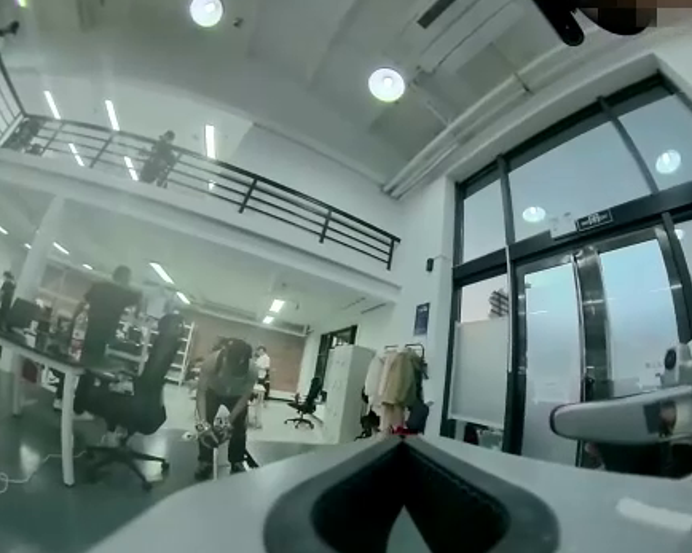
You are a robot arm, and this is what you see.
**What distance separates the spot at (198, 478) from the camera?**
Approx. 1.33 m.

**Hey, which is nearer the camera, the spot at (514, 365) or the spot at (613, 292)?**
The spot at (613, 292).

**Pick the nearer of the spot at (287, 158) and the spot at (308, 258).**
The spot at (308, 258).

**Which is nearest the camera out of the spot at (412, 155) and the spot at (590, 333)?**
The spot at (590, 333).

